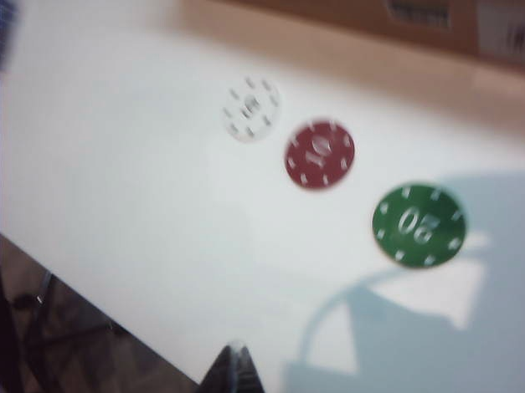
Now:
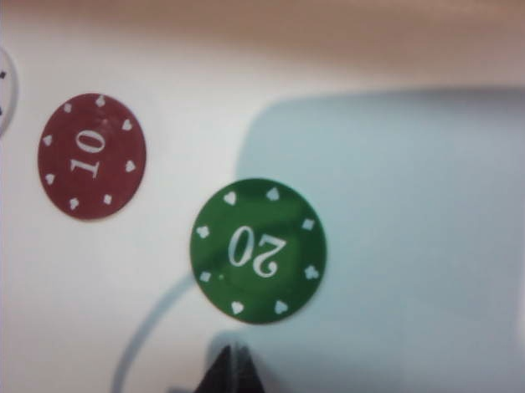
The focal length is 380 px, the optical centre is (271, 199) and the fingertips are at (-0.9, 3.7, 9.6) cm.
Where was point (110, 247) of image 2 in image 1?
[320, 207]
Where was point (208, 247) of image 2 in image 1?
[386, 218]
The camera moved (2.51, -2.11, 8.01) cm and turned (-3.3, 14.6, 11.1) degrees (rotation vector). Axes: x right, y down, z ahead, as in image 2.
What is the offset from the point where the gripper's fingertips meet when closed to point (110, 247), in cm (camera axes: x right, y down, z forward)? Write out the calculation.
In image 1: (320, 207)
Lens distortion: small
With the camera's turn undone = (320, 207) rotated by (3.3, -14.6, -11.1) degrees = (222, 185)
Shift in x = 222 - 110 = 112 px
Pixels from centre = 222 - 271 = -49 px
Depth = (focal length × move right - pixels from centre × move ahead) / shift = (380 × 2.51 - (-49) × 8.01) / 112 = (953.8 - (-392.49)) / 112 = 1346.29 / 112 = 12.0 cm
Right of the camera = (x - centre x) × depth / focal length = (110 - 271) × 12.0 / 380 = -5.1 cm
Down from the camera = (y - centre y) × depth / focal length = (247 - 199) × 12.0 / 380 = 1.5 cm
Offset = (right, down, depth) - fingertips = (-5.1, 1.5, 12.0) - (-0.9, 3.7, 9.6) = (-4.2, -2.2, 2.4) cm
Between the fingers? no
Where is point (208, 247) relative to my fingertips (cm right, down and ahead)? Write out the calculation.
In image 1: (386, 218)
Lens distortion: small
With the camera's turn undone = (386, 218) rotated by (3.3, -14.6, -11.1) degrees = (286, 183)
Shift in x = 286 - 208 = 78 px
Pixels from centre = 286 - 271 = 15 px
Depth = (focal length × move right - pixels from centre × move ahead) / shift = (380 × 2.51 - 15 × 8.01) / 78 = (953.8 - 120.15) / 78 = 833.65 / 78 = 10.7 cm
Right of the camera = (x - centre x) × depth / focal length = (208 - 271) × 10.7 / 380 = -1.8 cm
Down from the camera = (y - centre y) × depth / focal length = (247 - 199) × 10.7 / 380 = 1.4 cm
Offset = (right, down, depth) - fingertips = (-1.8, 1.4, 10.7) - (-0.9, 3.7, 9.6) = (-0.9, -2.3, 1.1) cm
Between the fingers? no
